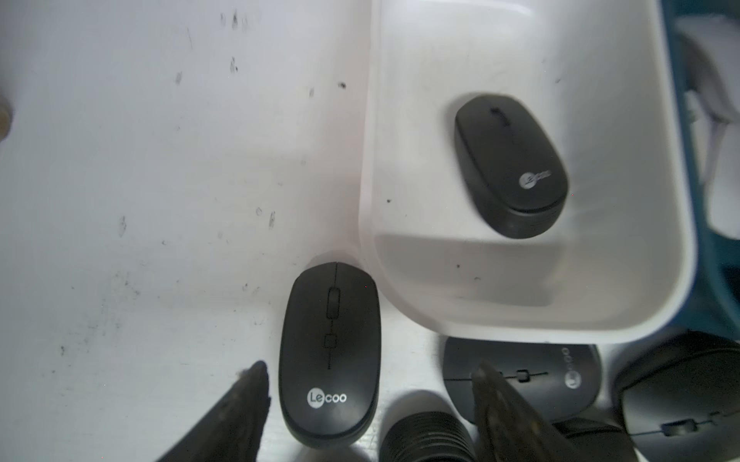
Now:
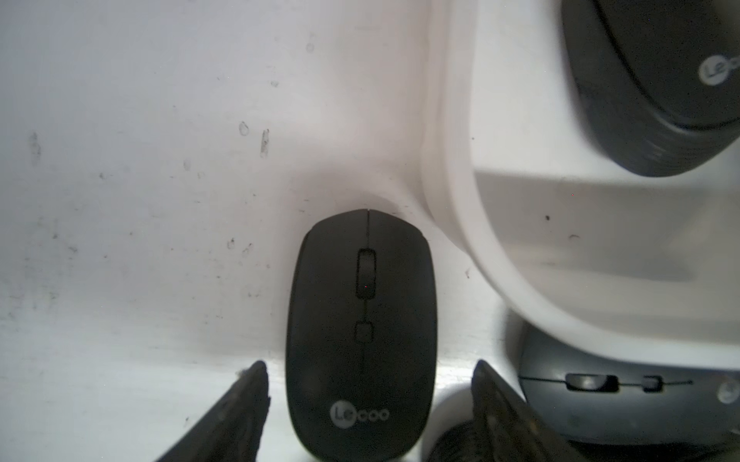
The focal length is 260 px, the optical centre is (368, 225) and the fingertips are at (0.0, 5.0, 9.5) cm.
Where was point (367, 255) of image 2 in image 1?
[334, 291]
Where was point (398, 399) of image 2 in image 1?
[353, 387]
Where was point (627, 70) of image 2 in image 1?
[483, 179]
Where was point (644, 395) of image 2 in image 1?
[520, 384]
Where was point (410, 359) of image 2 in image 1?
[361, 360]
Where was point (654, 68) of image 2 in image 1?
[497, 179]
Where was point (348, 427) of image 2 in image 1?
[319, 407]
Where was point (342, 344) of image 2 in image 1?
[316, 349]
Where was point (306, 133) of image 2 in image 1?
[298, 213]
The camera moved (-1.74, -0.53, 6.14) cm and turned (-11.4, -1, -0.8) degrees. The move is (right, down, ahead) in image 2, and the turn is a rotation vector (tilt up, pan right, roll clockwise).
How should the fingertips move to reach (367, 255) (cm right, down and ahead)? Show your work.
Match in image 1: (334, 291)
Lens distortion: small
With the camera's turn undone = (334, 291) rotated by (11.4, 1, 0.8) degrees = (339, 237)
Parallax in x = 339 - 367 = -28 px
Pixels from centre = 339 - 368 = -29 px
Depth = (focal length * move right - pixels from centre * move ahead) / parallax = (260 * (-1.74) - (-29) * 6.14) / (-28) = (-452.4 - (-178.06)) / (-28) = -274.34 / (-28) = 9.8 cm
Right of the camera = (x - centre x) * depth / focal length = (367 - 368) * 9.8 / 260 = 0.0 cm
Down from the camera = (y - centre y) * depth / focal length = (255 - 225) * 9.8 / 260 = 1.1 cm
Offset = (right, down, depth) - fingertips = (0.0, 1.1, 9.8) - (0.0, 5.0, 9.5) = (0.0, -3.9, 0.3) cm
Between the fingers? no
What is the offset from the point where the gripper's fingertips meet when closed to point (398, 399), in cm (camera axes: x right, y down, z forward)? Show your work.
Match in image 1: (353, 387)
Lens distortion: small
With the camera's turn undone = (353, 387) rotated by (11.4, 1, 0.8) degrees = (357, 322)
Parallax in y = 322 - 399 = -77 px
Pixels from centre = 322 - 225 = 97 px
Depth = (focal length * move down - pixels from centre * move ahead) / parallax = (260 * (-0.53) - 97 * 6.14) / (-77) = (-137.8 - 595.58) / (-77) = -733.38 / (-77) = 9.5 cm
Right of the camera ~ 1.1 cm
Down from the camera ~ 6.0 cm
Offset = (right, down, depth) - fingertips = (1.1, 6.0, 9.5) - (0.0, 5.0, 9.5) = (1.1, 1.0, 0.0) cm
Between the fingers? yes
